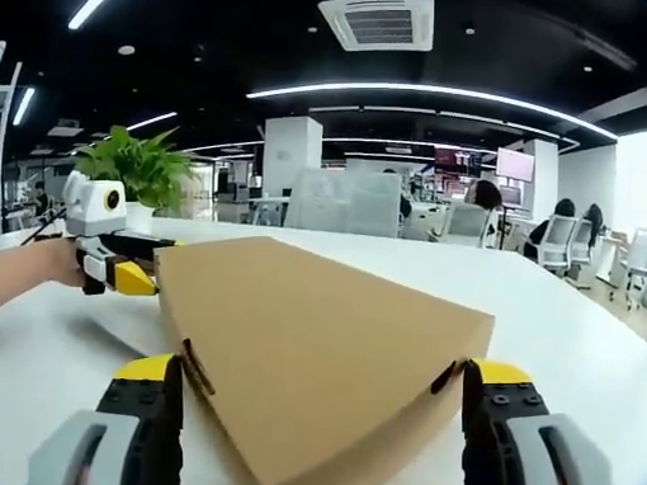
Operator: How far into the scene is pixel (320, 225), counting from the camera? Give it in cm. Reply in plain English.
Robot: From where the picture was taken, pixel (320, 225) is about 105.3 centimetres away.
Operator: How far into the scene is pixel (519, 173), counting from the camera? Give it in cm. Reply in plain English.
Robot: From where the picture was taken, pixel (519, 173) is about 255.1 centimetres away.
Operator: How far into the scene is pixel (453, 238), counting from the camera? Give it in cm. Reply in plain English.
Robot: From where the picture was taken, pixel (453, 238) is about 213.6 centimetres away.
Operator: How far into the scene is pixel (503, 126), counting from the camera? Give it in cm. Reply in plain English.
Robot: From where the picture was taken, pixel (503, 126) is about 420.4 centimetres away.
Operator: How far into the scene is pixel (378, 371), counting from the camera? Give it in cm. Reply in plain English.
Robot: From where the picture was taken, pixel (378, 371) is about 9.8 centimetres away.
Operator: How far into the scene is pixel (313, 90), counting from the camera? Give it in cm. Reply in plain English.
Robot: From where the picture was taken, pixel (313, 90) is about 387.2 centimetres away.
